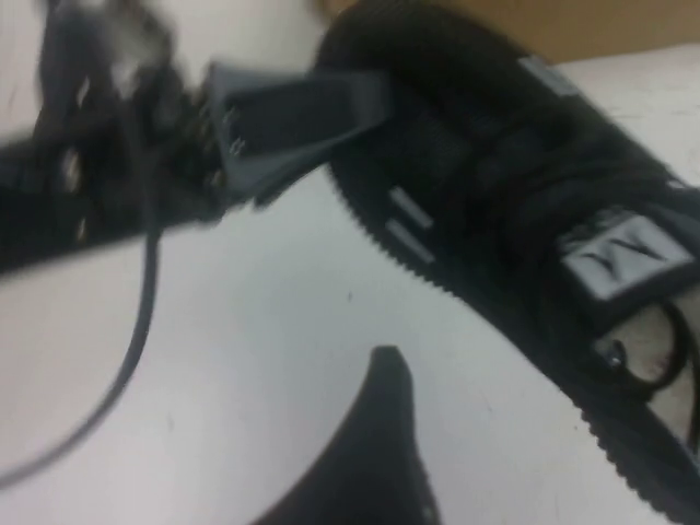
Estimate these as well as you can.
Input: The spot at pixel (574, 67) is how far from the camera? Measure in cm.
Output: 45.7 cm
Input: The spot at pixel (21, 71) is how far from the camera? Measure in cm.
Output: 76.9 cm
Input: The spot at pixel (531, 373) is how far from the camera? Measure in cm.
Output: 43.7 cm
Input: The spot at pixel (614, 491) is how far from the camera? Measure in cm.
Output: 40.2 cm
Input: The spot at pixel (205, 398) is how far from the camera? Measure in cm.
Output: 57.2 cm
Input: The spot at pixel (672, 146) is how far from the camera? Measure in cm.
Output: 41.9 cm
